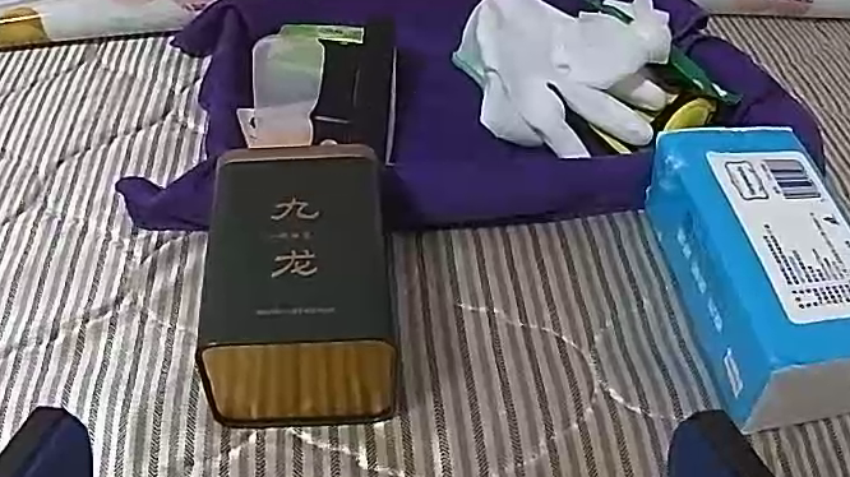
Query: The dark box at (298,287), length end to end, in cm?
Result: ~12.9 cm.
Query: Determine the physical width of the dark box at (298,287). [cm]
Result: ~7.7 cm.
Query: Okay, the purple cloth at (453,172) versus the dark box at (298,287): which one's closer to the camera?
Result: The dark box.
